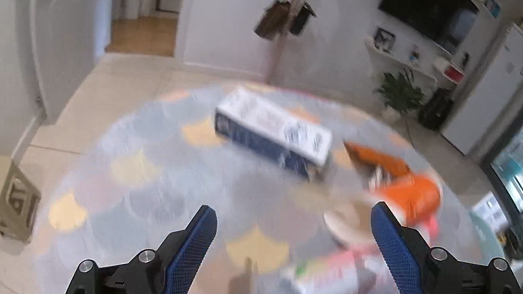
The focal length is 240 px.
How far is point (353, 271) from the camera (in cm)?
15.8
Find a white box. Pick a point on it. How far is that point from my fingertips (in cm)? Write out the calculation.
Where the fingertips would meet: at (294, 207), depth ≈ 13.1 cm
White box: at (272, 130), depth ≈ 25.8 cm
Forward = object depth − fingertip depth = 25.8 − 13.1 = 12.7 cm
Right of the fingertips ≈ -2.4 cm
Down from the fingertips ≈ -5.2 cm
Straight-line distance = √(forward² + right² + down²) = √(12.7² + (-2.4)² + (-5.2)²) = 13.9 cm
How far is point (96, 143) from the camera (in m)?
0.198
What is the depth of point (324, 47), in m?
1.732
